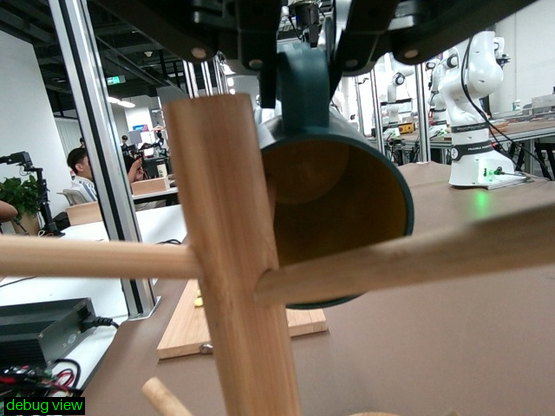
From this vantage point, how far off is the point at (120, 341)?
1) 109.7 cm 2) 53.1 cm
2
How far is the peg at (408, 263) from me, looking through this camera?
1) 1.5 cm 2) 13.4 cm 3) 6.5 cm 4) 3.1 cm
3
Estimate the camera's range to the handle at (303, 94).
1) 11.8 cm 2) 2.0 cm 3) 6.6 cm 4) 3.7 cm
1
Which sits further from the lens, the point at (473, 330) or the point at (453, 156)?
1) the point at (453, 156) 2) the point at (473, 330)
1
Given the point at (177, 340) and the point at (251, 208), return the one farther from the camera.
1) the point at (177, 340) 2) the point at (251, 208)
1
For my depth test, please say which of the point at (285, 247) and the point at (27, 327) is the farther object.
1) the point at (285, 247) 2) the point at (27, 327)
2
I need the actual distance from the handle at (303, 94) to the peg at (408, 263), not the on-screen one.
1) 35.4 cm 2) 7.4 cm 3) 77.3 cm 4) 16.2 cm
2
